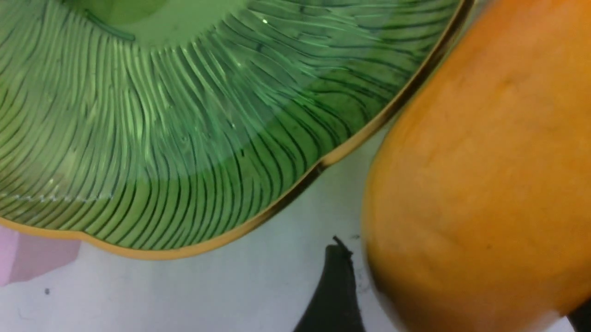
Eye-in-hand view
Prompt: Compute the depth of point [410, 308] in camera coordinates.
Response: 104 millimeters

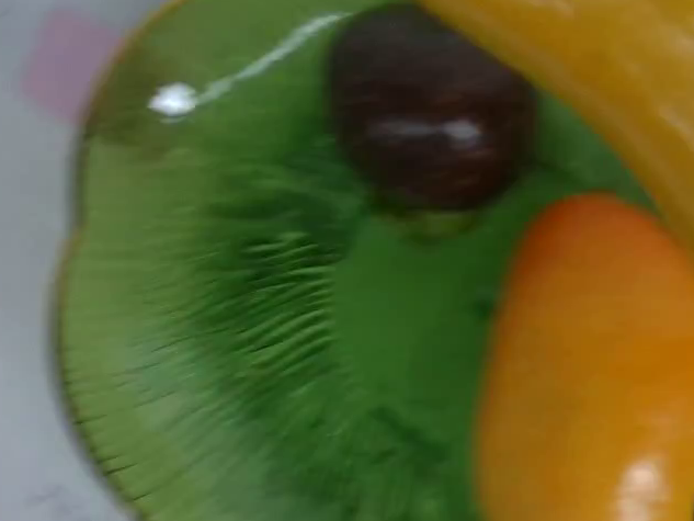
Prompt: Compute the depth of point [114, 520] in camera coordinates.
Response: 352 millimeters

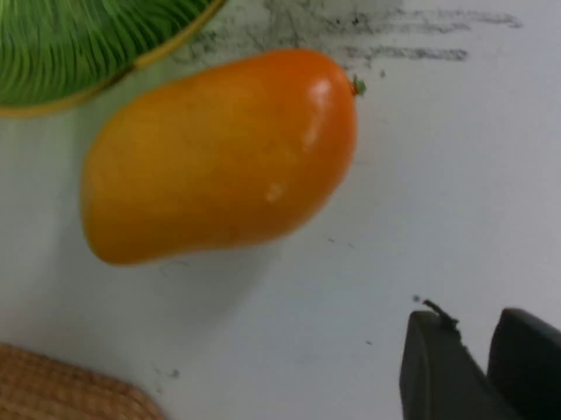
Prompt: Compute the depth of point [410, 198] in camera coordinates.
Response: 225 millimeters

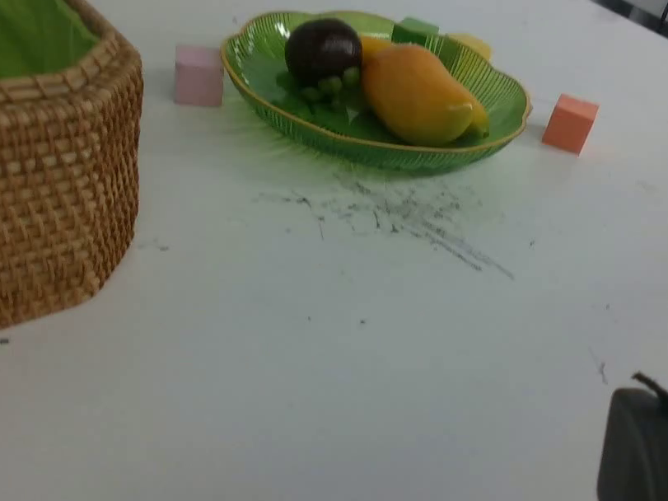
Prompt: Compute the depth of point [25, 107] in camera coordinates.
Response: 304 millimeters

